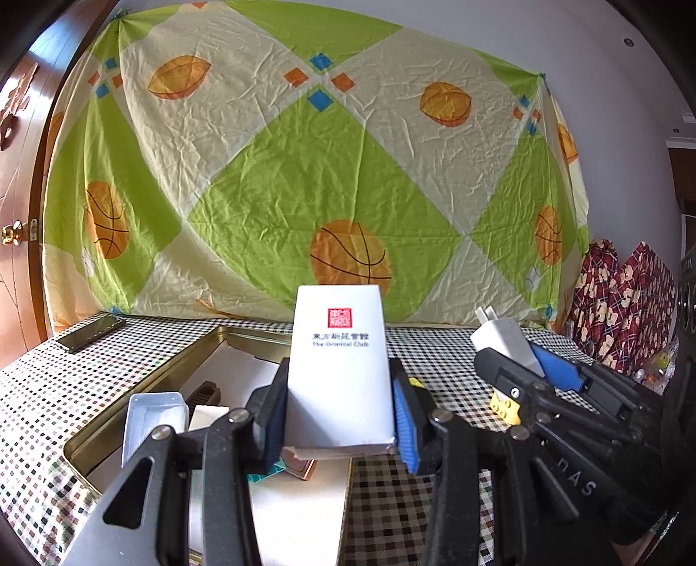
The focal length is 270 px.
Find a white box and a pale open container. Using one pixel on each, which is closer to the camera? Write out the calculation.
White box: pixel (339, 370), depth: about 10.3 cm
Pale open container: pixel (149, 419), depth: about 15.3 cm
Comparison: 10.3 < 15.3
Answer: white box
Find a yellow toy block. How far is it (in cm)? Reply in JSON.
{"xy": [506, 407], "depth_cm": 25.2}
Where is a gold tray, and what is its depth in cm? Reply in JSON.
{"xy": [174, 370], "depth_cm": 23.9}
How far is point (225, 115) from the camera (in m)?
0.360
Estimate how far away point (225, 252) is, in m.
0.440
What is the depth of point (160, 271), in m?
0.424
